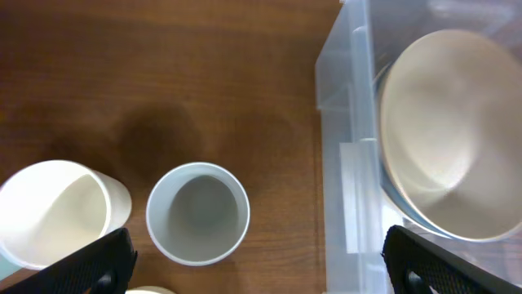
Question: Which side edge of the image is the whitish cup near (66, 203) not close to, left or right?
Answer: right

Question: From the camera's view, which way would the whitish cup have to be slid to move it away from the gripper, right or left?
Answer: left

